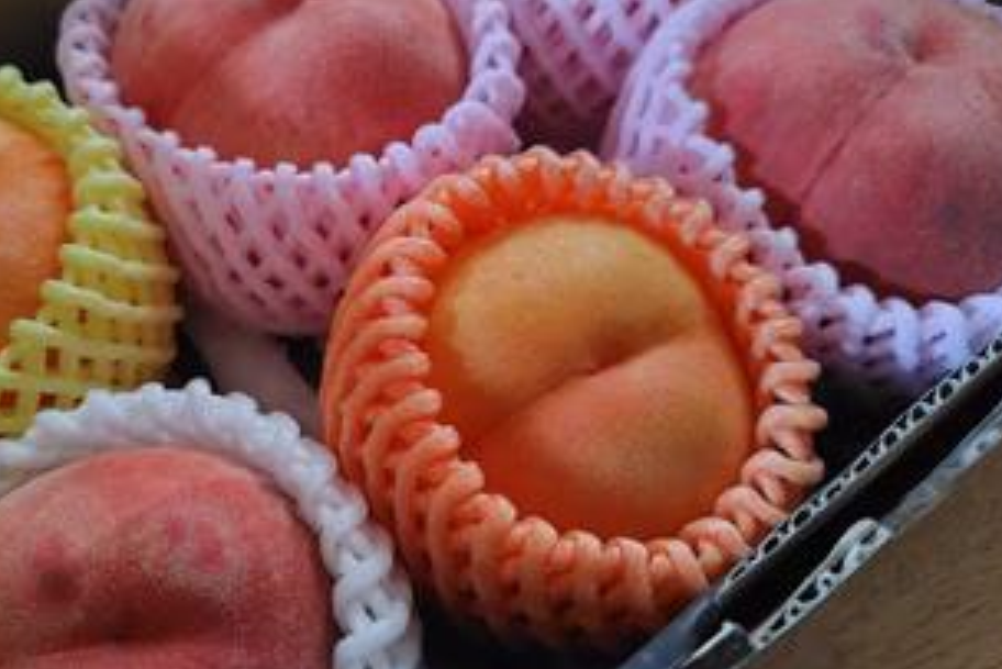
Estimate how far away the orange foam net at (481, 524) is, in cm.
19.1
